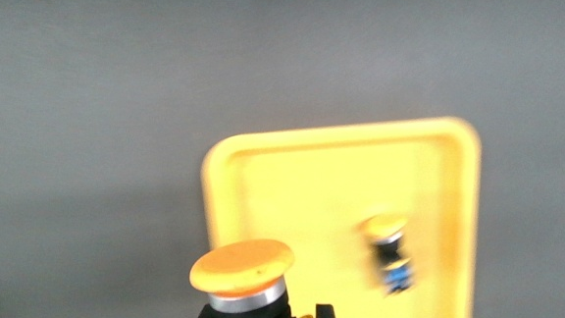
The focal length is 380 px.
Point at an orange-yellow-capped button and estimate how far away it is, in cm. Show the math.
Position in the image: (237, 269)
Edges: (191, 278), (294, 258)
Span in pixels = sqrt((294 - 191)^2 + (278 - 258)^2) = 105 px
Actual span ≈ 3.7 cm
Depth = focal length * actual span / span in pixels = 380 * 3.7 / 105 = 13.4 cm
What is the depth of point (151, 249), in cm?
40.8
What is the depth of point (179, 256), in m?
0.412
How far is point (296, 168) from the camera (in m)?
0.390
